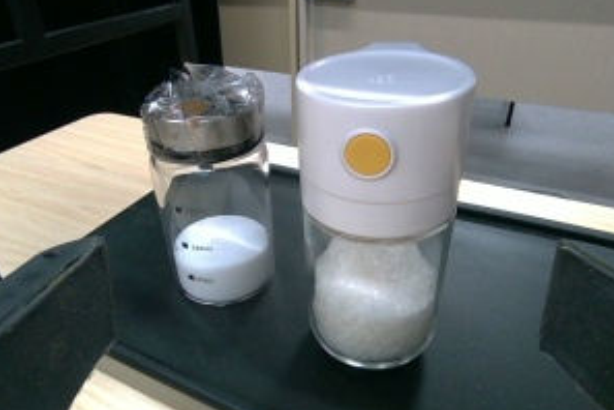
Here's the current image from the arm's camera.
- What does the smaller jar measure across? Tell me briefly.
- Somewhere near 2.2 in.
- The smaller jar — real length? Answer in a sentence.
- It's 5.0 in long.
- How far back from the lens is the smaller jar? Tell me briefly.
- 8.1 in, roughly.
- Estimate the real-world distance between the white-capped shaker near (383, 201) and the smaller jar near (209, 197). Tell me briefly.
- roughly 3.5 in
